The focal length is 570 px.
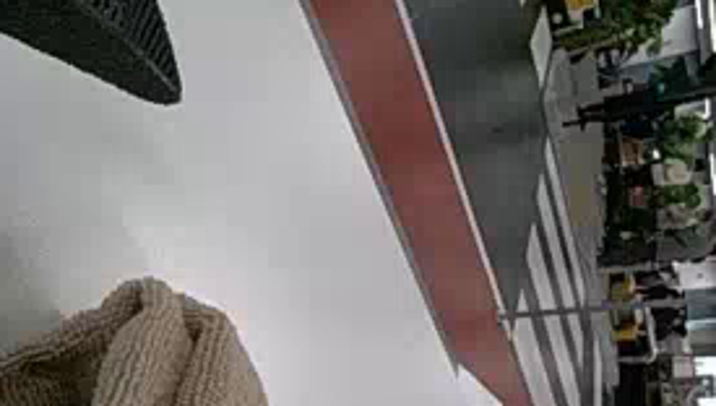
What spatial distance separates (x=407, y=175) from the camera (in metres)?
2.774

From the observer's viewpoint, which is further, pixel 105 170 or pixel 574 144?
pixel 574 144

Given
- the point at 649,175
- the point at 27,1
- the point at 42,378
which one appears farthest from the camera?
the point at 649,175

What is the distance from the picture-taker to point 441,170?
10.325ft

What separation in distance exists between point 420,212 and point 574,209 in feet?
14.501

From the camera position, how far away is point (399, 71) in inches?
112.55

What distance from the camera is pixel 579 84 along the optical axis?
7.776 m

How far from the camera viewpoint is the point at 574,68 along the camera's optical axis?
308.47 inches

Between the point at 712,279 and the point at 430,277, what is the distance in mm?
8230

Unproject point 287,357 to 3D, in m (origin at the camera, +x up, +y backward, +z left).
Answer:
(-0.081, -0.293, 0.036)

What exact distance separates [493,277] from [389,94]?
148.7 centimetres

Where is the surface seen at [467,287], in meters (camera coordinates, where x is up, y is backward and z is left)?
(-0.500, -3.257, -0.648)

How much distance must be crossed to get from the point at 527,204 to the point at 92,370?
4.856 meters

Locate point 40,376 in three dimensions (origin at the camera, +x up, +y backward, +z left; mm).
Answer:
(-51, -167, 92)

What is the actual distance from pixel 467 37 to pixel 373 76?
1.631 m

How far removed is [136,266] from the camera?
22.4 cm

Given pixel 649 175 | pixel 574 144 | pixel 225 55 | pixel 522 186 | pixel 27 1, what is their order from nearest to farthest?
pixel 27 1 < pixel 225 55 < pixel 522 186 < pixel 574 144 < pixel 649 175

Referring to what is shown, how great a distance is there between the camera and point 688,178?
8.200 meters

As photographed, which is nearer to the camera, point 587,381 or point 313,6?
point 313,6

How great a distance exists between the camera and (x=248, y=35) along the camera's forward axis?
1.032 ft

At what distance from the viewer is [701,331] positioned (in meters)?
8.669

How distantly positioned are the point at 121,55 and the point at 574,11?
8.408m
